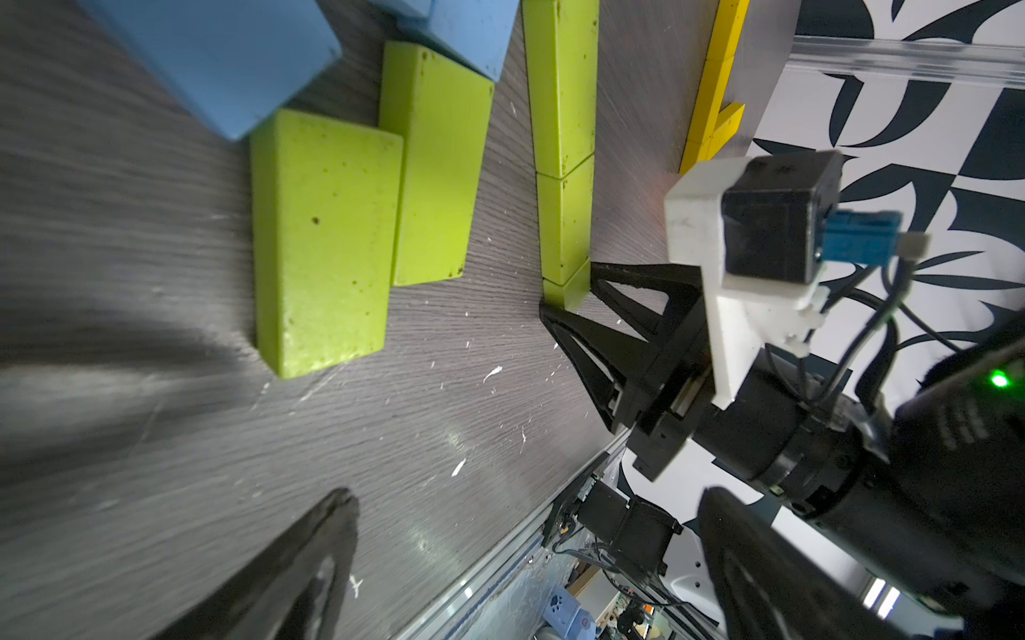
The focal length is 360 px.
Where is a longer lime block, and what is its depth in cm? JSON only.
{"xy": [325, 165], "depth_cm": 8.1}
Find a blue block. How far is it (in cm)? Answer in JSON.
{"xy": [233, 54], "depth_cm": 6.3}
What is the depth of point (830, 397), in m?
0.152
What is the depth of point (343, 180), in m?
0.086
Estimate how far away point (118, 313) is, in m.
0.072
